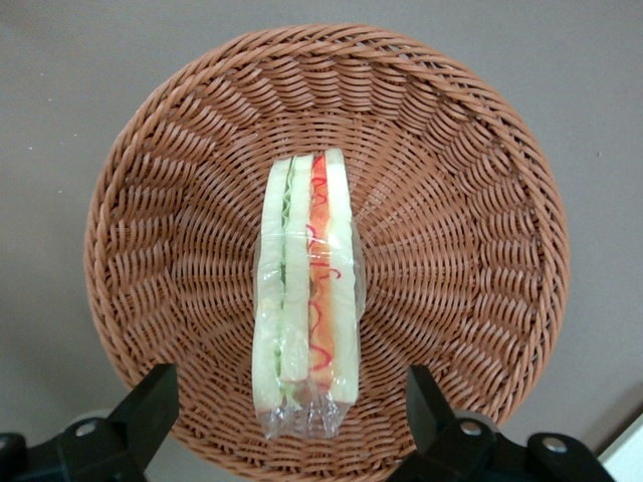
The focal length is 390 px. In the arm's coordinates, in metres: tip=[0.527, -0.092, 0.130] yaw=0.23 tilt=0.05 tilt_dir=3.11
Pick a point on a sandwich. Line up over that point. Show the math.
Sandwich: pixel (305, 301)
Going straight down, the gripper lands at: (296, 364)
Gap right in the picture: about 0.003 m
Gap up in the picture: about 0.023 m
Picture right, in the arm's axes = (cos(yaw), sin(yaw)) = (cos(0.23), sin(0.23)) = (0.974, 0.228)
Picture up, in the arm's axes = (-sin(yaw), cos(yaw)) = (-0.228, 0.974)
Move = gap right * picture right + gap up * picture up = 0.003 * (0.974, 0.228) + 0.023 * (-0.228, 0.974) = (-0.002, 0.023) m
Goal = tip + move = (0.527, -0.092) + (-0.002, 0.023) = (0.525, -0.069) m
Length of the move = sqrt((-0.002)^2 + 0.023^2) = 0.023 m
Lined up to begin with (within 0.02 m)? 0.023 >= 0.02, so no
